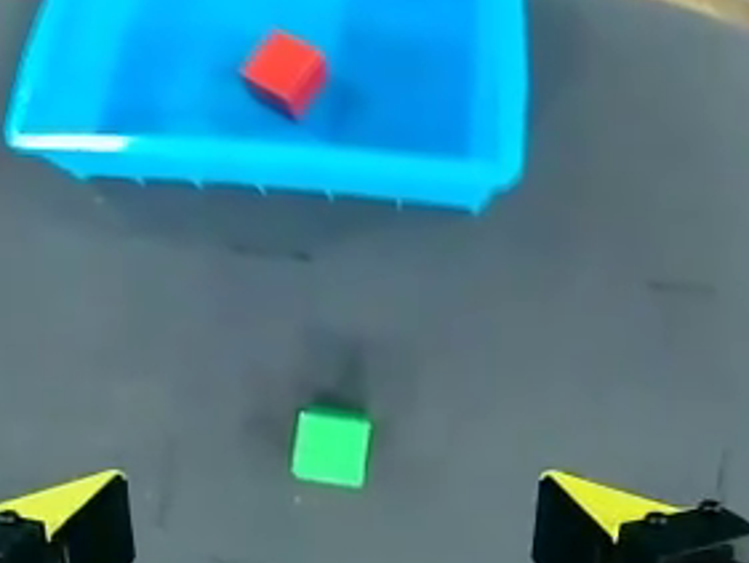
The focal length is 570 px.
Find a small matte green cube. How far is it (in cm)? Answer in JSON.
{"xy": [331, 436], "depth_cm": 23.4}
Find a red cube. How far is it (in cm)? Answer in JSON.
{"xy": [286, 68], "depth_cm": 25.1}
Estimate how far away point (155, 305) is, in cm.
27.2
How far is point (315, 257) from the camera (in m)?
0.27
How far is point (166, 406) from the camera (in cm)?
26.6
